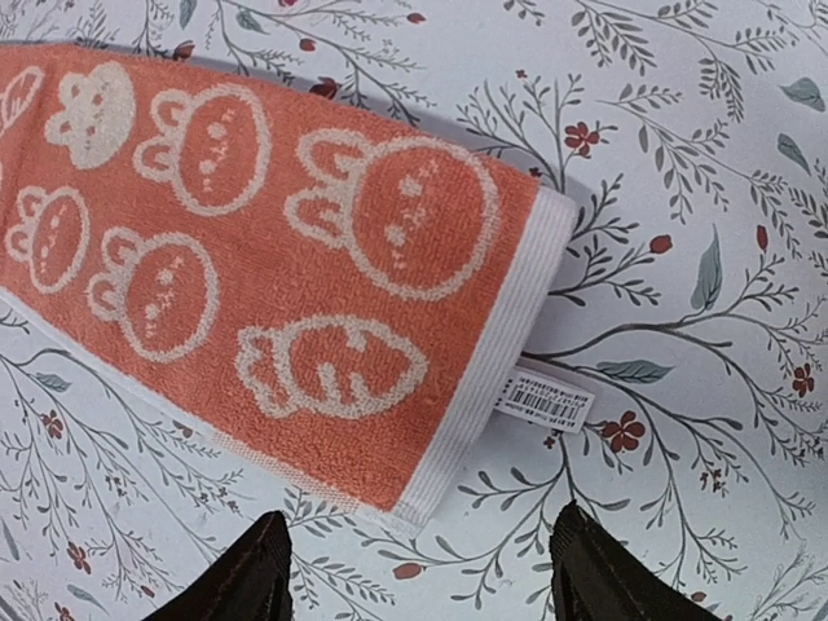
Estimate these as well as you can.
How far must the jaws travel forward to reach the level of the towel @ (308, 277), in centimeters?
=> Looks like 7.1 centimeters.
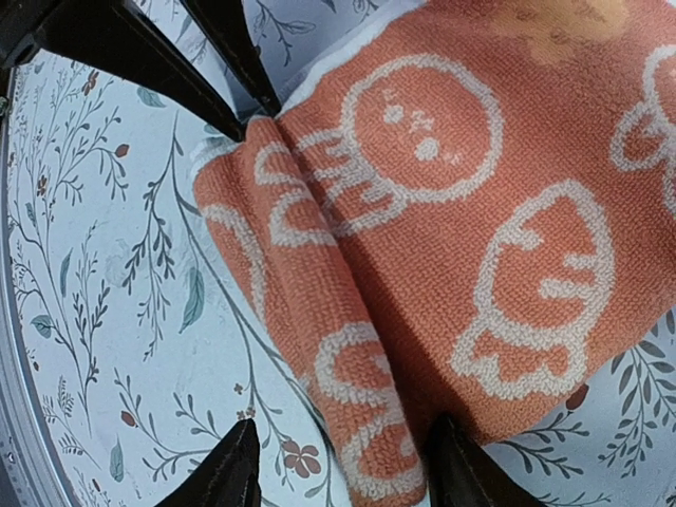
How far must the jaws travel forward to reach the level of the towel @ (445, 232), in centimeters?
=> Looks like 2.1 centimeters.
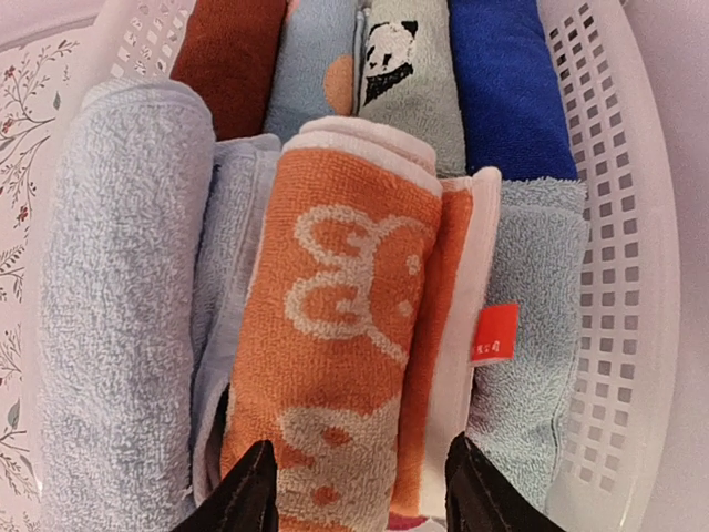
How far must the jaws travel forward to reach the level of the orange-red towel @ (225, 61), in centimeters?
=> Looks like 12.7 centimeters.
